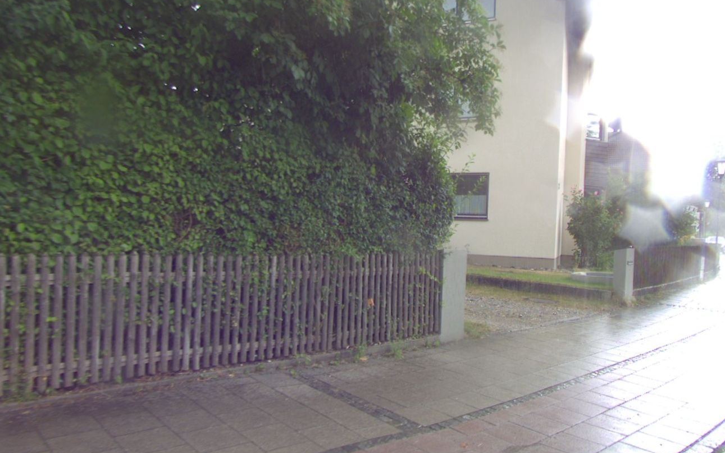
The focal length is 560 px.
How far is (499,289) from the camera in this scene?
12.4 m

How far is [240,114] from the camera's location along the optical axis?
16.1 feet

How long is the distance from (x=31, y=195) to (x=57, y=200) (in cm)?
18

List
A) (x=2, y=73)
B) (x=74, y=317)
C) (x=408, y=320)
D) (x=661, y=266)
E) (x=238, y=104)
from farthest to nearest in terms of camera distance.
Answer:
(x=661, y=266) → (x=408, y=320) → (x=238, y=104) → (x=74, y=317) → (x=2, y=73)

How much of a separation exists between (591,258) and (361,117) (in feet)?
44.3

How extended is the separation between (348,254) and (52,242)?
2876 mm

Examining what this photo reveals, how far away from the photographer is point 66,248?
4.12 metres

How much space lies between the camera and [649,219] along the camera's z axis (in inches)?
789

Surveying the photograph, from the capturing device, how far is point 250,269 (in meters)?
5.15

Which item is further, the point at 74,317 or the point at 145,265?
the point at 145,265

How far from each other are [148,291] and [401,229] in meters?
3.18

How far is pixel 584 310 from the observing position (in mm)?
10329

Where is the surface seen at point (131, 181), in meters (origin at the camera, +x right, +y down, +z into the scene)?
(-1.90, -0.36, 4.53)

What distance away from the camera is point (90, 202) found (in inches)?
169

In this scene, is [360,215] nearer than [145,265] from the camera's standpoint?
No

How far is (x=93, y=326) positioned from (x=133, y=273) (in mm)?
584

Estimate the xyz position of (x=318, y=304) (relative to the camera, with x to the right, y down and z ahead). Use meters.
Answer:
(-0.46, 0.78, 5.73)

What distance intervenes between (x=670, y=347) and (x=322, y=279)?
16.1 feet

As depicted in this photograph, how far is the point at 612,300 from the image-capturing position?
11.4m

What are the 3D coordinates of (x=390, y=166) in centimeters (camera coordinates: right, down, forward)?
(33, -69, 671)

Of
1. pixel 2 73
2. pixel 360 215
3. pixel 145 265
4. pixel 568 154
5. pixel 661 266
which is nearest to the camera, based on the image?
pixel 2 73

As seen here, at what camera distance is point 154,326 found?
4888 millimetres

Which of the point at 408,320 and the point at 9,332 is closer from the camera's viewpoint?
the point at 9,332
